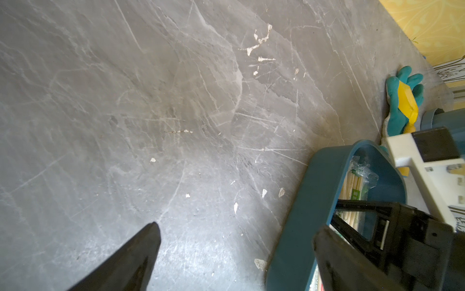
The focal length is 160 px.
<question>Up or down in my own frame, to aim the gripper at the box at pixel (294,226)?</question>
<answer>Down.</answer>
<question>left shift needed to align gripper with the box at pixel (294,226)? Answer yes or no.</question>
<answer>No.</answer>
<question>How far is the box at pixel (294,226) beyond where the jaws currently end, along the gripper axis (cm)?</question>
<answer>7.7 centimeters.</answer>
